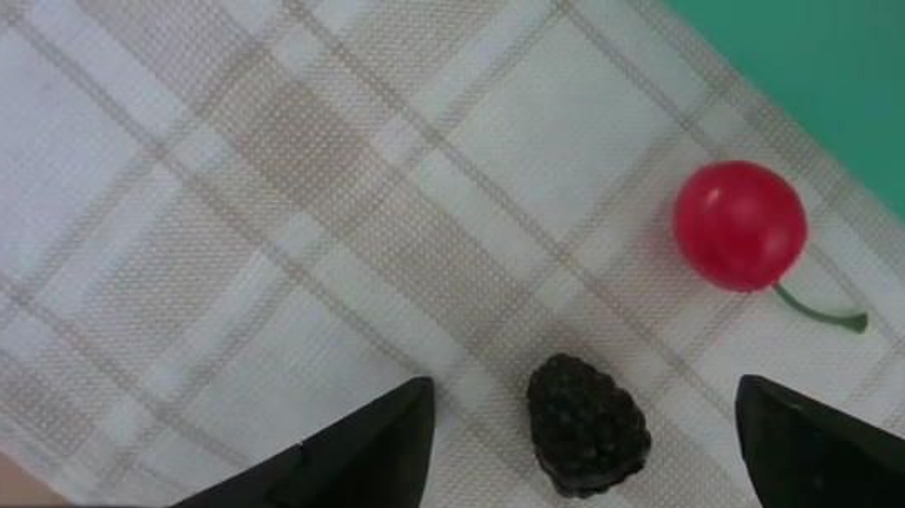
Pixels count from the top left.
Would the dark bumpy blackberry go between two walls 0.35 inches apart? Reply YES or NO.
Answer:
NO
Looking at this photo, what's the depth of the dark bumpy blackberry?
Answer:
4 inches
